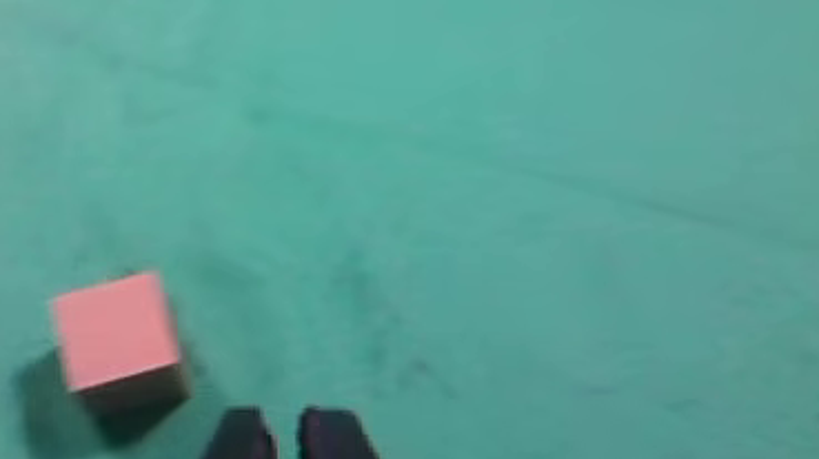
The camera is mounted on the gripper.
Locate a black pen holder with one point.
No black pen holder in view, so I can't say.
